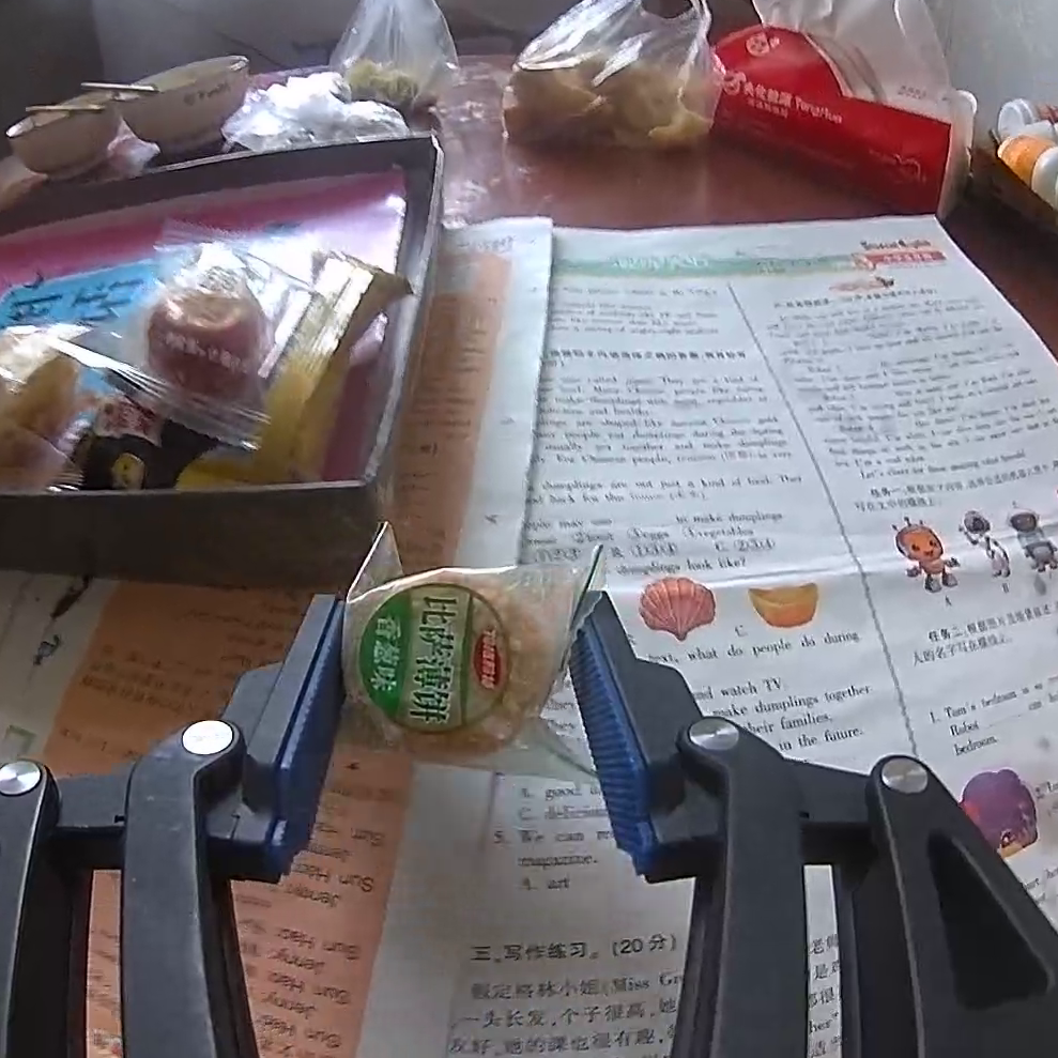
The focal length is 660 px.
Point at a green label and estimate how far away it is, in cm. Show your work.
Location: (431, 652)
Edge pixels: (357, 657), (507, 657)
Size in the image = 507 − 357 = 150 px
True size ≈ 2.5 cm
Depth = focal length × true size ÷ size in the image = 660 × 2.5 ÷ 150 = 11.0 cm
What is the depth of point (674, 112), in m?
0.36
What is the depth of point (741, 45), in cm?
35.4
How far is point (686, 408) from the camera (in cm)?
20.9
